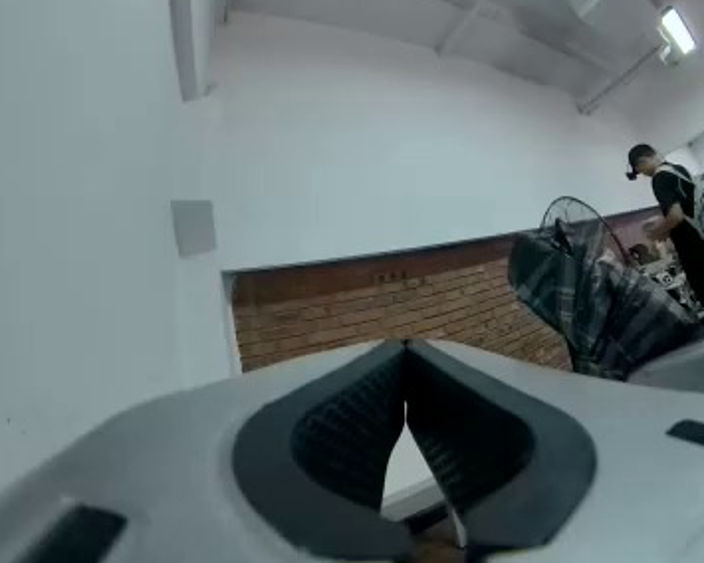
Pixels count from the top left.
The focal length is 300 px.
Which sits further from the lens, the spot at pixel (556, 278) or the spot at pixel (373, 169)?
the spot at pixel (373, 169)
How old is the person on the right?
Can't tell from the photo.
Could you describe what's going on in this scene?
A gripper with dark, textured fingers points into a room with white upper walls and brick below. On the right, a person in a dark cap and dark top stands looking down, near a bundle of dark fabric. A bright light is fixed up near the ceiling.
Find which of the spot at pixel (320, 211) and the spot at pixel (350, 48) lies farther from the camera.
the spot at pixel (350, 48)
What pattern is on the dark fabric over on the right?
Plaid
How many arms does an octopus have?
Eight
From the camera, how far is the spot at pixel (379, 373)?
0.10 m
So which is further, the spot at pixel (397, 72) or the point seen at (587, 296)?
the spot at pixel (397, 72)
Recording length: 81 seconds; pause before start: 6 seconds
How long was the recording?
81 seconds
